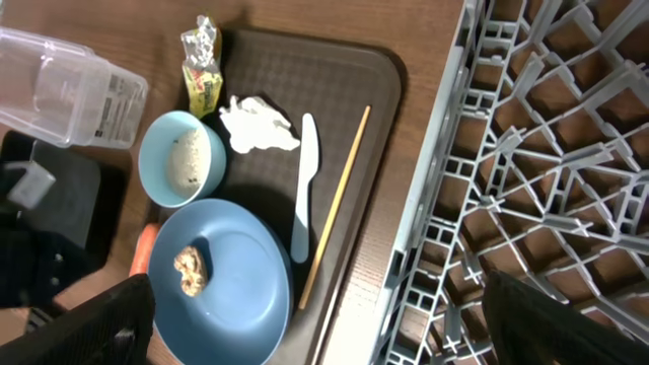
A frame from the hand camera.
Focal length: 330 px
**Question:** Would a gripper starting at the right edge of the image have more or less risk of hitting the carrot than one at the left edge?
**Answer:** less

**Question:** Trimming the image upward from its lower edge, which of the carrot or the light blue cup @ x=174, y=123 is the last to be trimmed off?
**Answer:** the light blue cup

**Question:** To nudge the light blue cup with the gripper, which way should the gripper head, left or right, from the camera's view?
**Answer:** left

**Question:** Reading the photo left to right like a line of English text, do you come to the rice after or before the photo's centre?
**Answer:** before

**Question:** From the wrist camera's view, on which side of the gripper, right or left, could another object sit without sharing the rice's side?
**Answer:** right

